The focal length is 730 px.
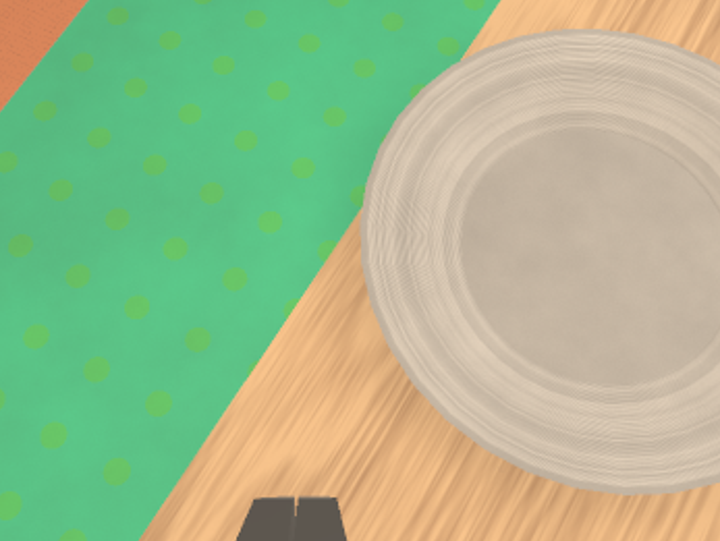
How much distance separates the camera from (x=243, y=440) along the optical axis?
321 millimetres

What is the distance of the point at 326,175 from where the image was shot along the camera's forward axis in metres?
0.365

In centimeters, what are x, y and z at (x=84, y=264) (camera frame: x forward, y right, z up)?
(34.9, -13.1, 0.3)

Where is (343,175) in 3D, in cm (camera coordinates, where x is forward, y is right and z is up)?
(36.5, -0.8, 4.8)

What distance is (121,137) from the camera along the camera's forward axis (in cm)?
37.2

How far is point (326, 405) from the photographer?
1.072ft

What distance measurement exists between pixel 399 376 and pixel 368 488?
0.051 m

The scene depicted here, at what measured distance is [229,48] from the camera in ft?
1.278

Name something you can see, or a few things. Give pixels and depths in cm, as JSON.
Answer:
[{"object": "plate", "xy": [611, 262], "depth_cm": 34.6}]

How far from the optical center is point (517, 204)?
13.99 inches

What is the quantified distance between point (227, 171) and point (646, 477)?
9.34 inches

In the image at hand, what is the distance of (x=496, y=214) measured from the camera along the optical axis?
13.91 inches

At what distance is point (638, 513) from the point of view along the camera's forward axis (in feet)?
1.023
